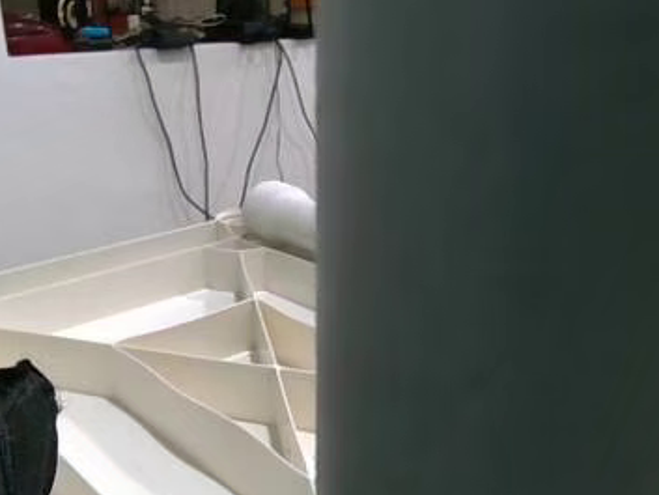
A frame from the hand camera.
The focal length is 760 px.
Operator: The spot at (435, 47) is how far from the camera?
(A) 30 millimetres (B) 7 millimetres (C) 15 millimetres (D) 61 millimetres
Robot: (D)
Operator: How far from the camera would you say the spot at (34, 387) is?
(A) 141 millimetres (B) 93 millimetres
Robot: (B)
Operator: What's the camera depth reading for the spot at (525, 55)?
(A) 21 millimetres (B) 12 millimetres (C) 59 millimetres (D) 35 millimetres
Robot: (C)
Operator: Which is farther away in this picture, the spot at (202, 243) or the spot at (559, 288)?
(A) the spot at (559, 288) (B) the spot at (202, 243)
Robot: (B)
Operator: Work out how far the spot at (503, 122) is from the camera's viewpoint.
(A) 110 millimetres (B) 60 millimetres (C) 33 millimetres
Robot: (B)
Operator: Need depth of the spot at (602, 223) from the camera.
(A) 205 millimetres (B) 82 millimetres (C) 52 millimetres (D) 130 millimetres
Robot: (C)
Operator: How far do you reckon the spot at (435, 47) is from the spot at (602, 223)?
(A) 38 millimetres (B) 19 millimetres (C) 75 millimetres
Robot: (B)
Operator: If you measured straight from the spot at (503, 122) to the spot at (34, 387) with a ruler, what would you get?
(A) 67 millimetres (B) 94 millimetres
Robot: (A)
